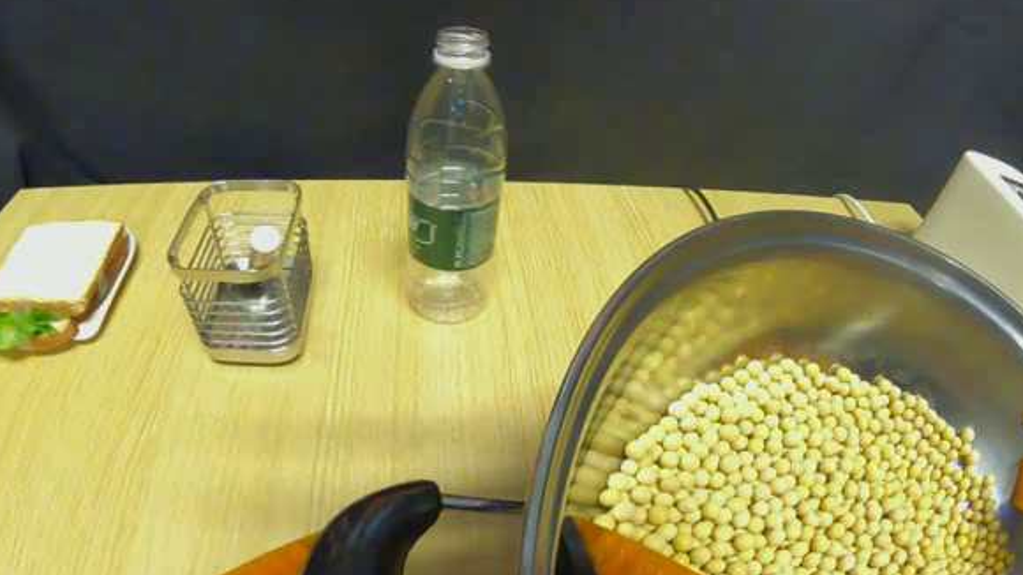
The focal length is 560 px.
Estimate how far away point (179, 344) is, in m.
0.398
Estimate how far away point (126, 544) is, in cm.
26.5
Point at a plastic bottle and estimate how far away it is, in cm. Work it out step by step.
Location: (457, 134)
Edges: (406, 174), (503, 174)
Size in pixels = 503 - 406 = 97 px
Real size: about 5.7 cm
Distance from the camera = focal length * real size / size in pixels = 560 * 5.7 / 97 = 32.9 cm
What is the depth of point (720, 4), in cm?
46.1
